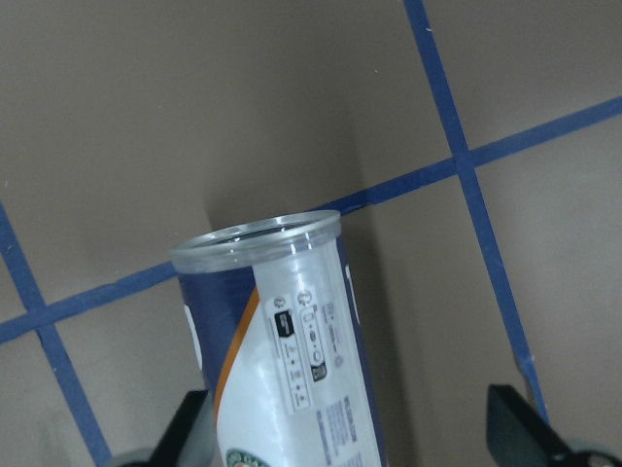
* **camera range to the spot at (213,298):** 0.17 metres
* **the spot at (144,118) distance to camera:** 0.23 metres
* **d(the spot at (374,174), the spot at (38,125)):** 0.17 metres
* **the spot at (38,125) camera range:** 0.22 metres
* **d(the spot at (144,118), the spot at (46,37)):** 0.06 metres
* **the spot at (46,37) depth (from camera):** 0.22 metres
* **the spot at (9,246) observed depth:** 0.23 metres
